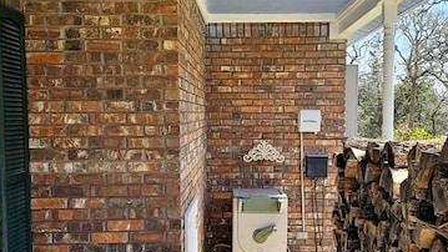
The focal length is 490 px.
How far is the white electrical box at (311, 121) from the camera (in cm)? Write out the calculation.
Edge pixels: (309, 108), (309, 133)
Physical span: about 27.8 cm
Span in the image = 133 - 108 = 25 px
Depth = focal length * physical span / span in the image = 490 * 27.8 / 25 = 544.9 cm
